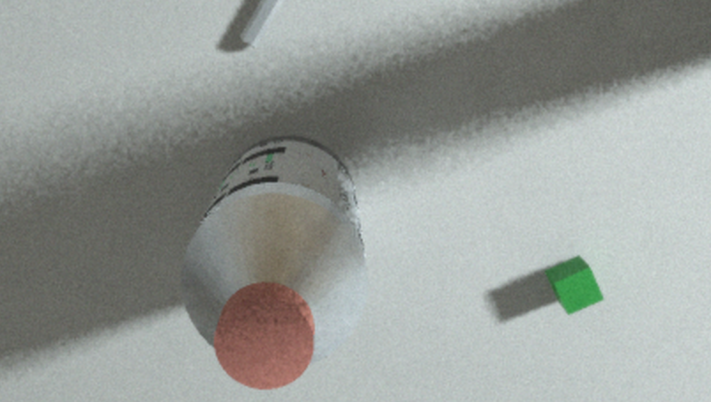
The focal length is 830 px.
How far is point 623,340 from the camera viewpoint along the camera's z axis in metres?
0.436

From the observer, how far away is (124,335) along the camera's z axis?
426 mm

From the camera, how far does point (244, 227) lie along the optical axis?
0.912 ft

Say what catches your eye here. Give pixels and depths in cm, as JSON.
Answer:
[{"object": "bottle", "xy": [278, 262], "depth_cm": 26.6}, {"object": "block", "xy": [573, 284], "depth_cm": 40.8}]

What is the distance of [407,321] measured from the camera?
429 mm

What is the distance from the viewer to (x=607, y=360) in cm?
43.9
